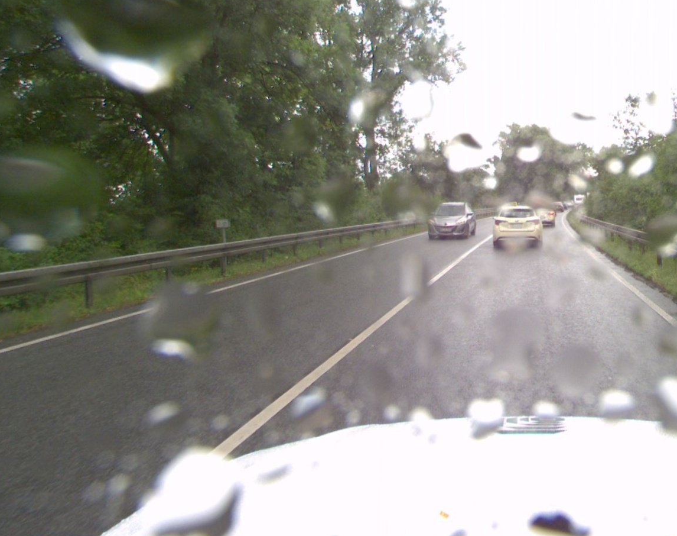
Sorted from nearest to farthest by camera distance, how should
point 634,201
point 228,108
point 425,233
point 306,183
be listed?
point 228,108 < point 634,201 < point 306,183 < point 425,233

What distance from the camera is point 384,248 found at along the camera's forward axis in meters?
20.6

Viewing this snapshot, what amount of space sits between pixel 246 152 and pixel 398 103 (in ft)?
126

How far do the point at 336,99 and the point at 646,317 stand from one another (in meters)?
14.8

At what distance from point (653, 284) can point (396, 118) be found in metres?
50.8

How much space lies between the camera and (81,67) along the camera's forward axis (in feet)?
52.6

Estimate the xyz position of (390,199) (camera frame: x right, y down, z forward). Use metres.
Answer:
(3.45, -4.30, 37.32)

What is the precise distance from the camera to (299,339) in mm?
7336

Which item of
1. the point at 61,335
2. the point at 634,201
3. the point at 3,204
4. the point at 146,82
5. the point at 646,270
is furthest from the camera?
the point at 634,201

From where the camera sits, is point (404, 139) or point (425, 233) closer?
point (425, 233)

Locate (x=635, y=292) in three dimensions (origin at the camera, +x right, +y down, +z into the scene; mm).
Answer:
(4967, 493, 8869)

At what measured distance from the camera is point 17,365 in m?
7.16

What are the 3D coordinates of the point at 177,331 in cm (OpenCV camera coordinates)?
(-188, 75, 836)

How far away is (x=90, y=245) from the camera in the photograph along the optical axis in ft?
46.1

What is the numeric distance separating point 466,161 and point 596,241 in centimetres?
5141

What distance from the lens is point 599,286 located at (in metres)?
9.75

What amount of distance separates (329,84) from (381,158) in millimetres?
35673

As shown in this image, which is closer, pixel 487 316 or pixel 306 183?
pixel 487 316

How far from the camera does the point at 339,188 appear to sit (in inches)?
1231

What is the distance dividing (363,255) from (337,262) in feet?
5.78

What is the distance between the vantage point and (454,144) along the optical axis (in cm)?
5925

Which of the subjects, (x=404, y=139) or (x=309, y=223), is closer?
(x=309, y=223)

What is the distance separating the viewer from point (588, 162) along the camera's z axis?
2367 inches
